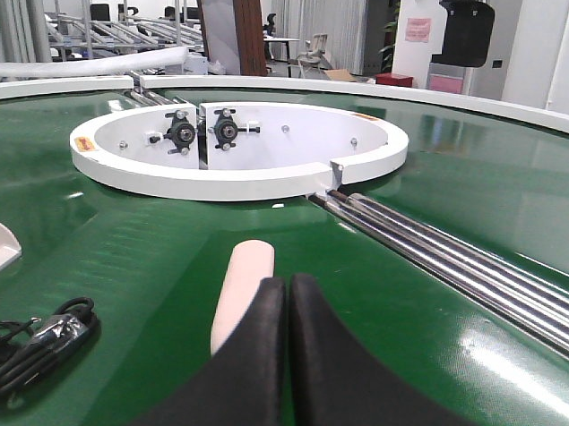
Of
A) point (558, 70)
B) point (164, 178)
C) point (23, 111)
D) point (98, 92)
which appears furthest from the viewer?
point (558, 70)

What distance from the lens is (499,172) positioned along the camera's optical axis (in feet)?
2.67

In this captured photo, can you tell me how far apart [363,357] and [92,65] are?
200.3 cm

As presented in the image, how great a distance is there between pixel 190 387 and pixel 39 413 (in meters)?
0.29

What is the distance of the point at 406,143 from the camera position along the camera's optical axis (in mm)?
808

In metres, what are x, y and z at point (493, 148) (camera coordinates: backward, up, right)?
(-0.976, 0.143, 0.458)

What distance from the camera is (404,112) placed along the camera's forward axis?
1.33m

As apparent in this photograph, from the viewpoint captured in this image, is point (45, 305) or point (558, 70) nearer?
point (45, 305)

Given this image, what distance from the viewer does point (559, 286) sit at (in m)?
0.46

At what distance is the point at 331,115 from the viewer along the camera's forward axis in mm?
1086

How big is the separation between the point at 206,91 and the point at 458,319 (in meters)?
1.32

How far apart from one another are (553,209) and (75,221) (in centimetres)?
66.1

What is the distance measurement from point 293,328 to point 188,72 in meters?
2.03

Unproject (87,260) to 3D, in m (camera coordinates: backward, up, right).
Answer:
(-0.473, -0.050, -0.208)

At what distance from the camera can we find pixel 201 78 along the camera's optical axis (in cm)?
160.8

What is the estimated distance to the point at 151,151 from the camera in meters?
1.01

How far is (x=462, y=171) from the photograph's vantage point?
0.81m

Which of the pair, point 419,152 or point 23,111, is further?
point 23,111

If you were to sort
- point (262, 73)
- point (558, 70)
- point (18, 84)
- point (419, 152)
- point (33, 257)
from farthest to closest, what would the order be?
point (558, 70) → point (262, 73) → point (18, 84) → point (419, 152) → point (33, 257)

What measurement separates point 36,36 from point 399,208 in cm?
236.0

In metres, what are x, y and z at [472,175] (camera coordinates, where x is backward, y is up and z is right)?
(-0.787, 0.066, 0.332)

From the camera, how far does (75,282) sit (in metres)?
0.44

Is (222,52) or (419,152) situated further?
(222,52)
